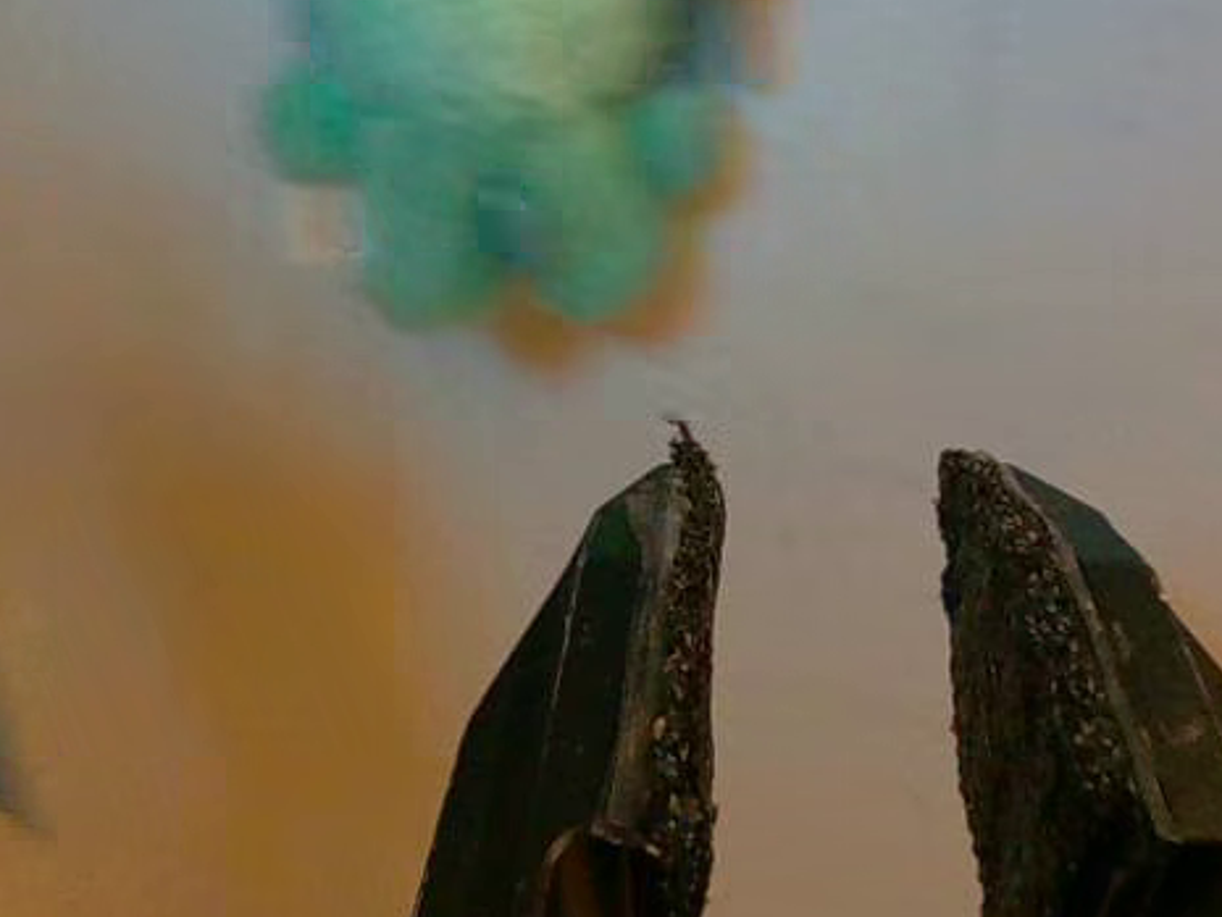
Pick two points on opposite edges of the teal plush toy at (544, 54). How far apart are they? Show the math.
Real size ≈ 7.6 cm
Edge pixels: (289, 68), (688, 47)
Size in pixels = √((688 − 289)² + (68 − 47)²) = 400 px
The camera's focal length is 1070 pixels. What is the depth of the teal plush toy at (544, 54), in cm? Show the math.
Depth = focal length × real size ÷ size in pixels = 1070 × 7.6 ÷ 400 = 20.3 cm
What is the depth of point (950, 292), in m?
0.208
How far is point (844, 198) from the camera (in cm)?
21.2
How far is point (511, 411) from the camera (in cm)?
25.5
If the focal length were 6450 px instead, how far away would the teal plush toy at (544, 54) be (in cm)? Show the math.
Depth = focal length × real size ÷ size in pixels = 6450 × 7.6 ÷ 400 = 122.5 cm
